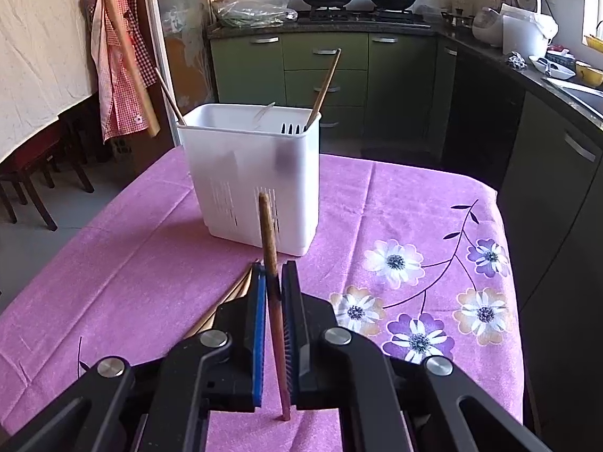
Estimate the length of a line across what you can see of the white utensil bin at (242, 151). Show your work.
True size ~ 16.2 cm
Opposite edges: (247, 243), (248, 105)
Apparent size = sqrt((248 - 247)**2 + (243 - 105)**2) = 138 px
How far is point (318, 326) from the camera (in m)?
0.087
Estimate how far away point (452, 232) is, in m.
0.376
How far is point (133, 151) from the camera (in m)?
1.512
